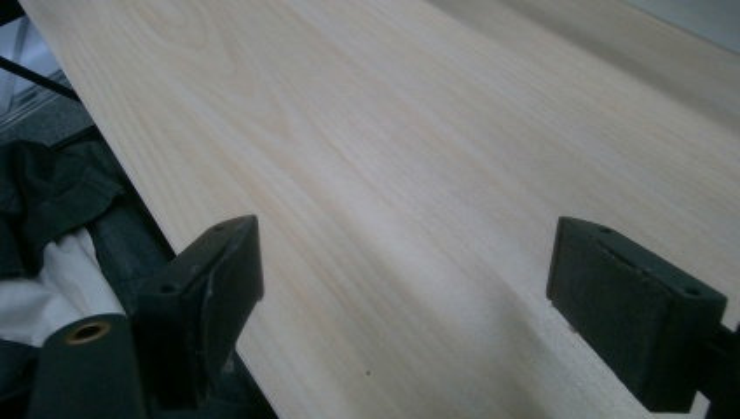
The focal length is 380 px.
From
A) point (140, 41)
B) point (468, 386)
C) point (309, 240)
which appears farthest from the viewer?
point (140, 41)

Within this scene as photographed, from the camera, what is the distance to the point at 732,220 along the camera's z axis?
125 millimetres

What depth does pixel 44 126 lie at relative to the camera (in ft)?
3.35

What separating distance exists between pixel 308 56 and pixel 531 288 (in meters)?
0.14

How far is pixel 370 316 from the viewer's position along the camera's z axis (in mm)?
125

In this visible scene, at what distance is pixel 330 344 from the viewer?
123mm

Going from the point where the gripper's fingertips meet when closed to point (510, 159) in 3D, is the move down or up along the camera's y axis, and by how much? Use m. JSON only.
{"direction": "up", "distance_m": 0.025}

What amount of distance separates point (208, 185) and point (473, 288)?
0.362 ft

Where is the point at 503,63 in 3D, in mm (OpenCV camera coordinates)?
(58, -63, 164)

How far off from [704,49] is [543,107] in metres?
0.07

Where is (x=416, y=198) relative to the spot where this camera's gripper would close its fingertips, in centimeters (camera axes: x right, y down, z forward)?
(0.9, -1.1, 2.9)

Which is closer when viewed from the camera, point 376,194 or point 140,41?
point 376,194

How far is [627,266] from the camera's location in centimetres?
7.0

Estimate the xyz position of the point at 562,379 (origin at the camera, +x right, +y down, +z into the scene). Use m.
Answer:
(0.057, 0.050, 0.111)

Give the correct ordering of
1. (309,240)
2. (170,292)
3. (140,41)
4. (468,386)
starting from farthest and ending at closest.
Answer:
(140,41), (309,240), (468,386), (170,292)

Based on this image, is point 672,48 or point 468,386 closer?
point 468,386

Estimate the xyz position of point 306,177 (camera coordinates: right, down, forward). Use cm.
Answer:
(-2.5, -1.3, 15.1)

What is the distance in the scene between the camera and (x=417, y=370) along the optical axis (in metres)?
0.12

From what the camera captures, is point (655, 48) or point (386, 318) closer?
point (386, 318)

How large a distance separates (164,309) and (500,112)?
138 millimetres

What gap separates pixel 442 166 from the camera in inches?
5.73

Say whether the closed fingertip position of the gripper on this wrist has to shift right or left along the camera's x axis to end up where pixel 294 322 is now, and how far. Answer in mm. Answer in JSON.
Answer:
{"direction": "left", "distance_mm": 34}

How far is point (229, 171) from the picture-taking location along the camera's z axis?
15.7cm

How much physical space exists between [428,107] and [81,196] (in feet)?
0.83

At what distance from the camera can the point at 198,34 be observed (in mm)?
196

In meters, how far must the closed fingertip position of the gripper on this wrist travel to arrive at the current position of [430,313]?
0.03

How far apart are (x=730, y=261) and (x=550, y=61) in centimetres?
9.7
